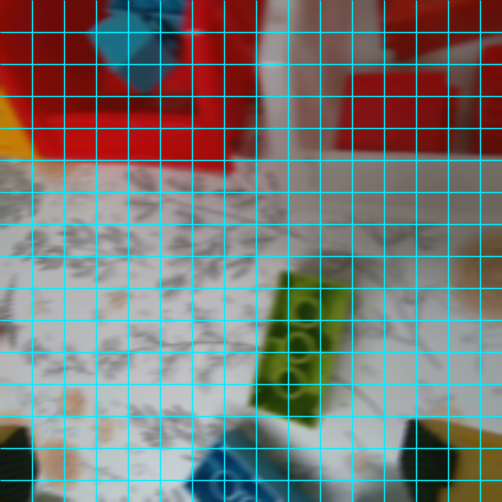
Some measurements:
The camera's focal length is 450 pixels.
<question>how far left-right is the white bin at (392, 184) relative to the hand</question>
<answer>Right 6.8 cm.</answer>
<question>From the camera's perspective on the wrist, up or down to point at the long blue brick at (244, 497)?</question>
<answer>Down.</answer>
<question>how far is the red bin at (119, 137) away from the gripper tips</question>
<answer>Roughly 17.2 cm.</answer>
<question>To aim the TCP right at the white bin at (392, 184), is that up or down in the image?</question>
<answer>Up.</answer>
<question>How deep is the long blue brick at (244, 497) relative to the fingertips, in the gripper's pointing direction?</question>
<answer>Roughly 6.9 cm.</answer>
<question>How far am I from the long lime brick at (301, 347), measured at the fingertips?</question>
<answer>Roughly 11.1 cm.</answer>
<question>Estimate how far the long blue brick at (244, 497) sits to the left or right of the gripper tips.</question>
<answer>Right 1.4 cm.</answer>
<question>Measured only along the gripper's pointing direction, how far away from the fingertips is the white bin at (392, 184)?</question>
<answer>Roughly 9.7 cm.</answer>
